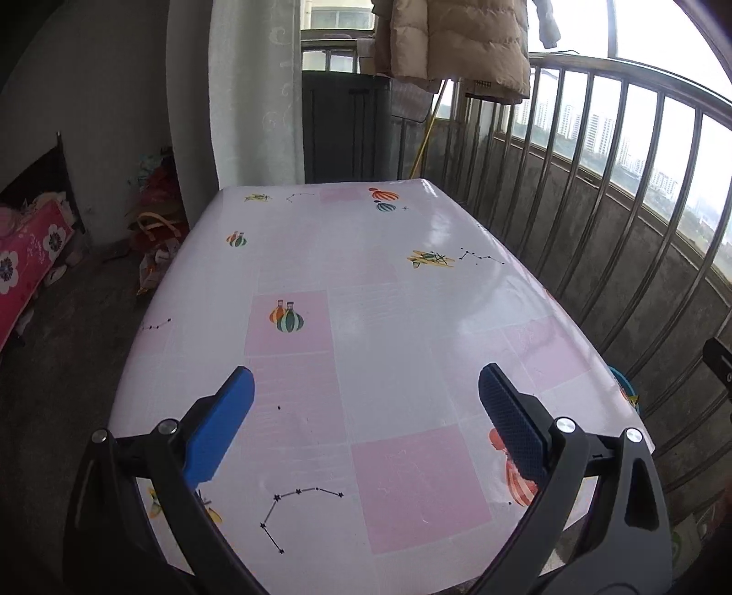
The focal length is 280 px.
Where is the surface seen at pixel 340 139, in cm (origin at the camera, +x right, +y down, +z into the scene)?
(-10.1, -56.6, 93.0)

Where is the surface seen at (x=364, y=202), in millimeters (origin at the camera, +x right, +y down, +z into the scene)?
(-6, -191, 580)

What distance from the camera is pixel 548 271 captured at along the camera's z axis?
1024 mm

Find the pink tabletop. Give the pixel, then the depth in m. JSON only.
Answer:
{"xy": [375, 348], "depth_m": 0.287}

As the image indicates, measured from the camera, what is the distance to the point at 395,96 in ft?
3.83

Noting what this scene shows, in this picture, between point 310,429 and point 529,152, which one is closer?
point 310,429

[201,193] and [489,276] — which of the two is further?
[201,193]

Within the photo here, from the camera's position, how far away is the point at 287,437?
20.7cm

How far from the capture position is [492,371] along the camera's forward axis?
3.91 inches

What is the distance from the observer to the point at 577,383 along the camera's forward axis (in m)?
0.24

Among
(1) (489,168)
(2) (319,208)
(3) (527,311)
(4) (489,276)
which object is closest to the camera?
(3) (527,311)

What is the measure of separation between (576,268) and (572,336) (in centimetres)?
85.6

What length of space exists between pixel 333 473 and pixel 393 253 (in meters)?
0.32

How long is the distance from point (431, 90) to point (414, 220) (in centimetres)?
63.6

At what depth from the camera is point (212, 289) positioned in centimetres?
34.1

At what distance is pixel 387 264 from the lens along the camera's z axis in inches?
15.84

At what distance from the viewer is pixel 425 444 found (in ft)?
0.68

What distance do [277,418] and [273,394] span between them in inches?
1.00
